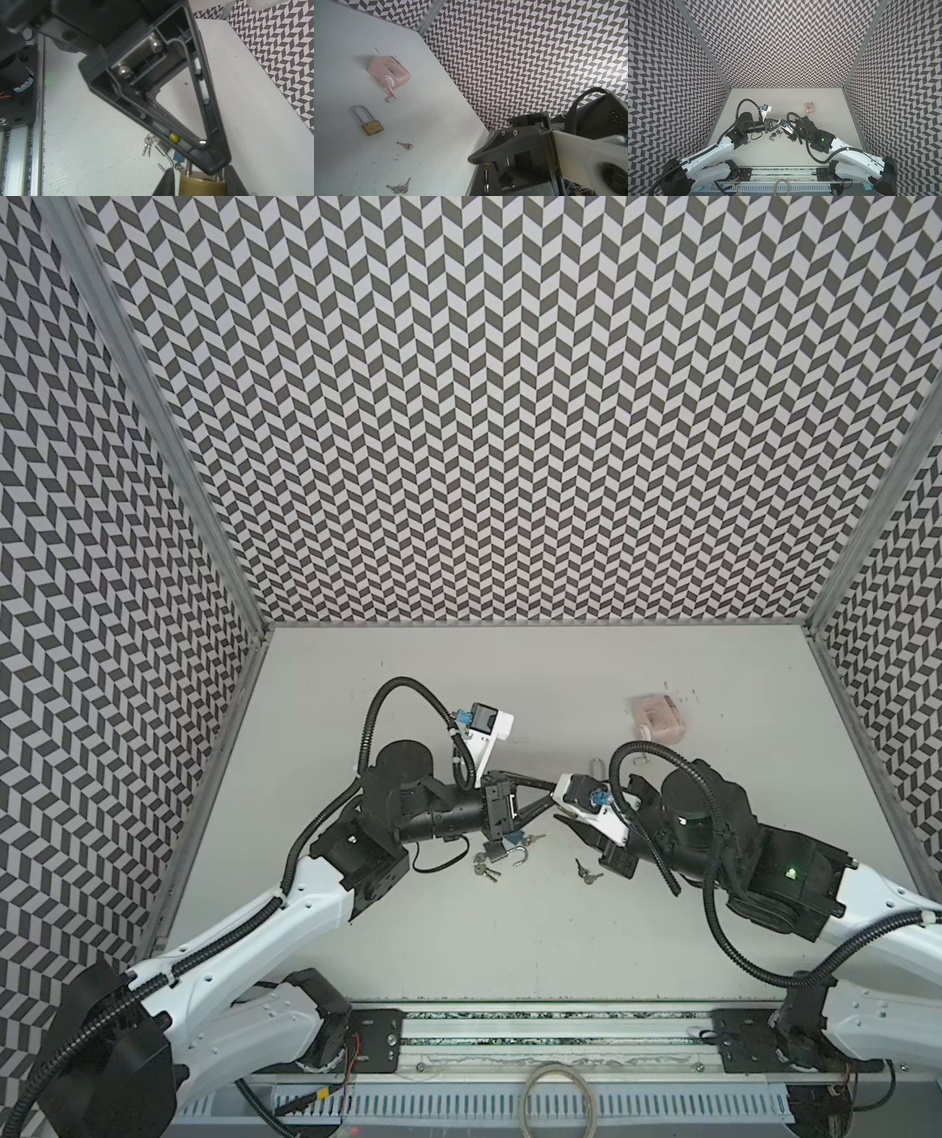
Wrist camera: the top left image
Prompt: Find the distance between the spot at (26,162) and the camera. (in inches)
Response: Roughly 12.5 inches from the viewpoint.

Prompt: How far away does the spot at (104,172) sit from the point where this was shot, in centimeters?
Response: The depth is 31.4 centimeters.

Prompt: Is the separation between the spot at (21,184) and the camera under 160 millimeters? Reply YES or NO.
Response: NO

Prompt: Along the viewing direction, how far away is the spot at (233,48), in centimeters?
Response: Roughly 57.2 centimeters.

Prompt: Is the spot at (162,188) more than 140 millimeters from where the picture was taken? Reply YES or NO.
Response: NO

